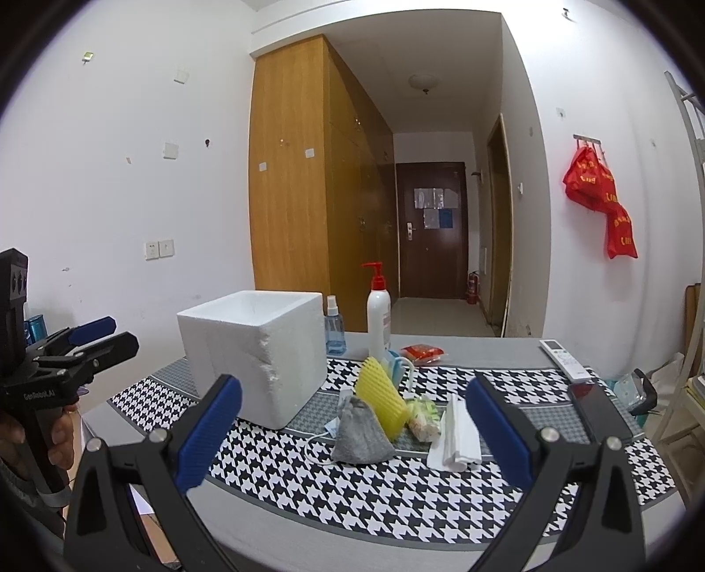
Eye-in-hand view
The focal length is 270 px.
### Distance from the blue spray bottle located at 335,328 to the white pump bottle located at 378,314? [m] Answer in a sentence.
They're about 0.118 m apart.

### Distance from the small green-white packet located at 423,416 to the red packet located at 421,351? [m] Answer in a sentence.
They're about 0.225 m apart.

### Distance from the yellow sponge located at 381,403 to the white remote located at 563,358? [m] Answer in a sentence.
They're about 0.401 m apart.

### Distance from the grey cloth located at 361,433 to the surface at 339,269? [m] Answer in a sentence.
They're about 1.559 m apart.

### Distance from the surface at 242,149 to the blue face mask located at 392,363? [m] Answer in a sentence.
They're about 1.839 m apart.

### Distance from the white foam box located at 255,351 to the surface at 389,456? [m] Answer in a sentence.
They're about 0.204 m apart.

### Estimate how far from the lens the white foam box located at 255,351 is. [m] Tell me briefly.
0.310 m.

